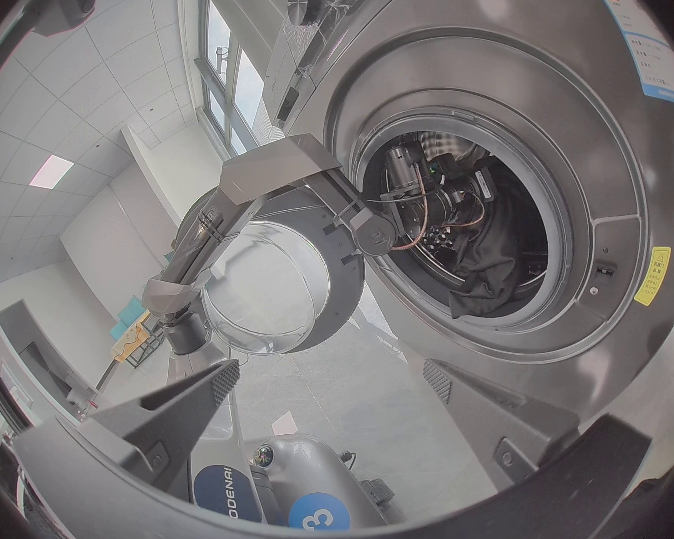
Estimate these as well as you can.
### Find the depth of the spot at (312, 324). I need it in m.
about 0.381 m

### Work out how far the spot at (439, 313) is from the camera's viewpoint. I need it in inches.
about 14.3 in

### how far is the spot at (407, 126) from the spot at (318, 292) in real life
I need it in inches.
about 13.1 in

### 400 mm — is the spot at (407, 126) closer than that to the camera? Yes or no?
yes

